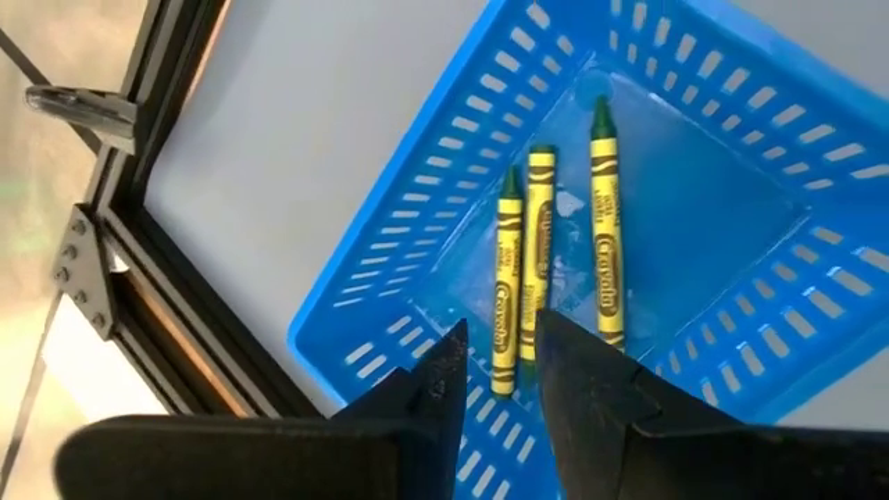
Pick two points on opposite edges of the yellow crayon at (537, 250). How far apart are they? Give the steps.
Physical span ≈ 7.9 cm
Edges: (531, 360), (543, 147)
Span in pixels = √((543 − 531)² + (360 − 147)²) = 213 px
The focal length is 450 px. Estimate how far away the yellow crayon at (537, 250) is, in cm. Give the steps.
Depth = focal length × physical span ÷ span in pixels = 450 × 7.9 ÷ 213 = 16.7 cm
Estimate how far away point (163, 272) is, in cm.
24.2
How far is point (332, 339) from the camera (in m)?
0.162
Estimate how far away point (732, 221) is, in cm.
14.2
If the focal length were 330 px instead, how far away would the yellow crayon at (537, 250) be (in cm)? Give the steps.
Depth = focal length × physical span ÷ span in pixels = 330 × 7.9 ÷ 213 = 12.2 cm
